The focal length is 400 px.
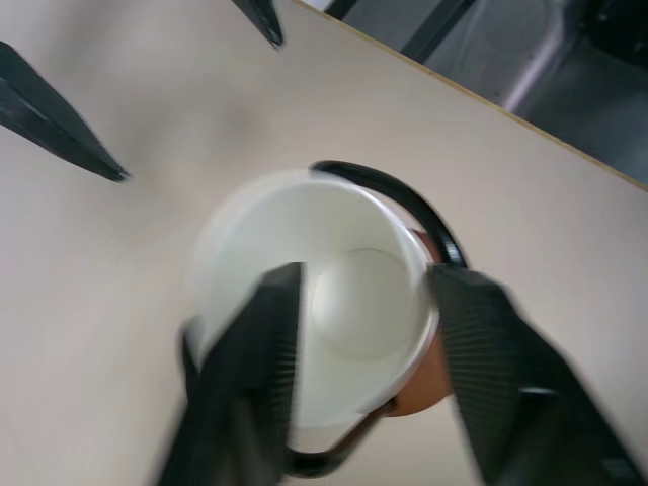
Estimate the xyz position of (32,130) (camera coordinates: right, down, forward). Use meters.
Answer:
(-0.085, -0.033, 0.115)

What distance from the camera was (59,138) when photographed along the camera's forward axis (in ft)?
0.39

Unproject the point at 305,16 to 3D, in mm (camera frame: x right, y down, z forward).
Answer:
(-14, -166, 289)

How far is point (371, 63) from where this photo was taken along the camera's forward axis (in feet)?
0.88

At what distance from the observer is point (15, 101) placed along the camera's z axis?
11.1cm

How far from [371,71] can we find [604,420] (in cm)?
25.1

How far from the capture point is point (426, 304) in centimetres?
10.8

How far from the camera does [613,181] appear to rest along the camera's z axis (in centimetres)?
21.2

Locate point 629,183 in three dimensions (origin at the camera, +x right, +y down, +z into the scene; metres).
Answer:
(0.162, -0.032, 0.209)

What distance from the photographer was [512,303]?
3.00 inches

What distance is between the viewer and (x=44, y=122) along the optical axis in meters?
0.12

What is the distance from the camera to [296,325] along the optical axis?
0.08 meters

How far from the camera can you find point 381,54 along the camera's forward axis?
267 millimetres
